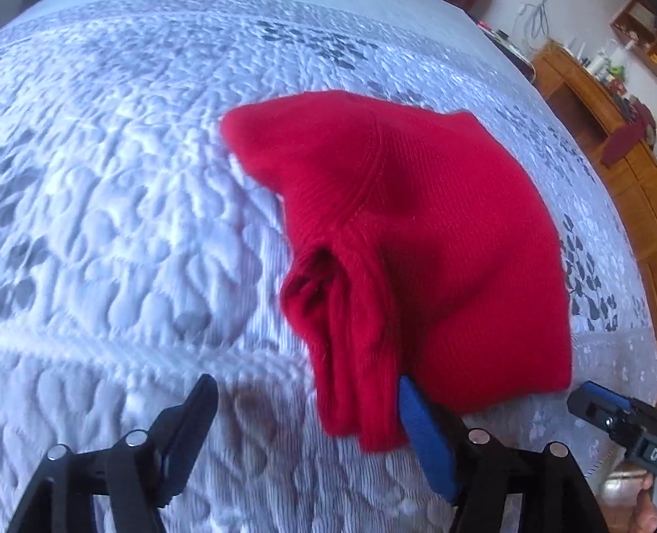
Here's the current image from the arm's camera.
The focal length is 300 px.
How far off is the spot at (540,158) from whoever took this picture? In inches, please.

14.3 inches.

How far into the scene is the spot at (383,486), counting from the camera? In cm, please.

Depth: 12.2 centimetres.

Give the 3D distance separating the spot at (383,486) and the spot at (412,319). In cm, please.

It comes to 8.8 centimetres.

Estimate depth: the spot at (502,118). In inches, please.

Around 15.1 inches.

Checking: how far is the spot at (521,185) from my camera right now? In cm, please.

Somewhere near 20.3 centimetres.

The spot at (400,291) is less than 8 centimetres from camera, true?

nope

